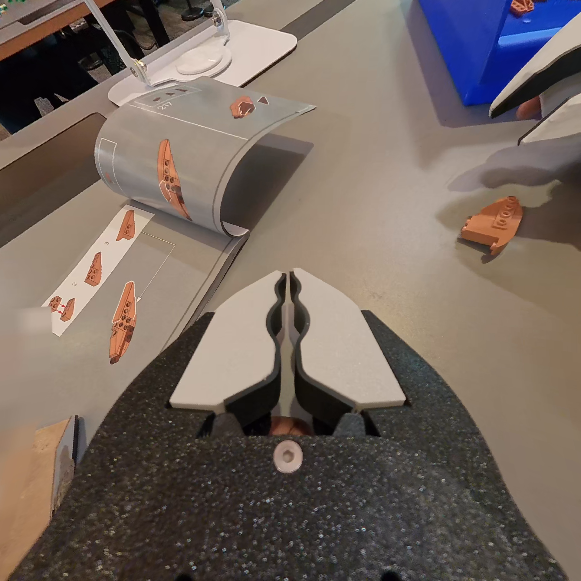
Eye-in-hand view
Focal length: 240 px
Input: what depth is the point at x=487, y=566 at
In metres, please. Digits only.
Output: 0.037
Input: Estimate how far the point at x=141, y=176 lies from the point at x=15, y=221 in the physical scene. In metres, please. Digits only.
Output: 0.182
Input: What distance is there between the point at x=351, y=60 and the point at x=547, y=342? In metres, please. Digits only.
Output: 0.344
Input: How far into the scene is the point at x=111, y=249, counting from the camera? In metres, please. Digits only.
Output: 0.206
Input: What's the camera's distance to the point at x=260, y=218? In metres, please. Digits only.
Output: 0.206
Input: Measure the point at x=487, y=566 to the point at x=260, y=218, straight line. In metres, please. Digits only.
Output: 0.205
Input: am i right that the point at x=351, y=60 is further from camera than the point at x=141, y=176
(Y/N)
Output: Y
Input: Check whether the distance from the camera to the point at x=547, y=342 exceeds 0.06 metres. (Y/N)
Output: Y
